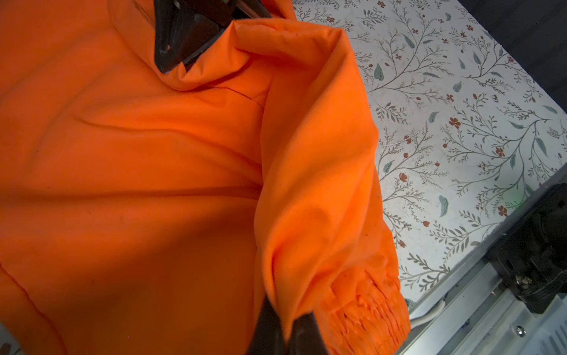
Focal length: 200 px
Operator: How far is point column 495, row 249 from me, looking through this camera (cm)?
Robot: Roughly 23.5 centimetres
Operator: Distance of point column 495, row 249 relative to point column 479, row 322 (cm)?
Robot: Roughly 8.2 centimetres
Operator: What depth does the camera see point column 119, row 189 at (cm)?
Robot: Roughly 15.6 centimetres
